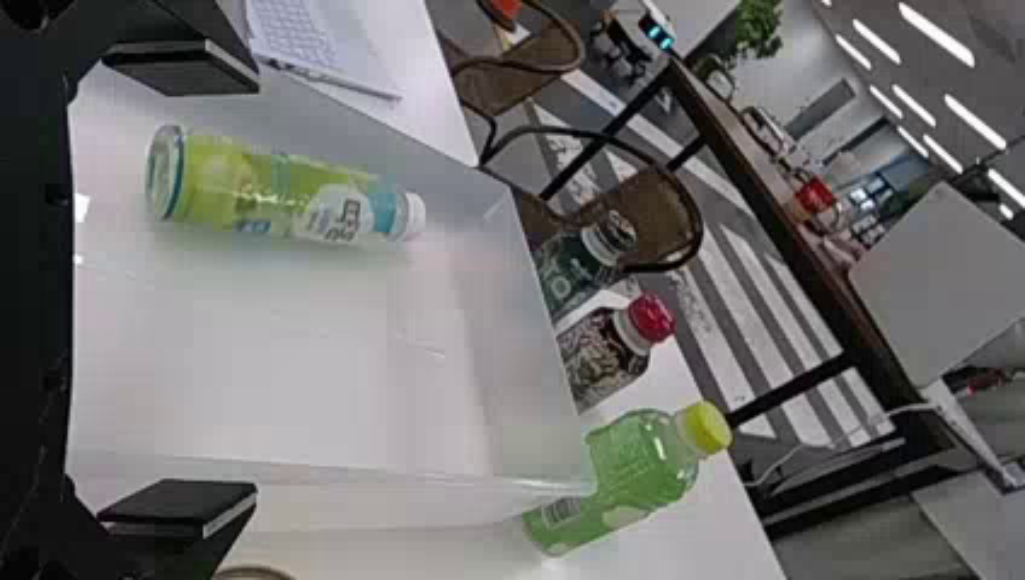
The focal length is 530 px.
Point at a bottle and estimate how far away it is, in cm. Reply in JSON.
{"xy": [649, 448], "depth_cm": 30.8}
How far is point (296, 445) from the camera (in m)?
0.291
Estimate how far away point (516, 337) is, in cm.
39.1
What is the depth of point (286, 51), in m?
0.693
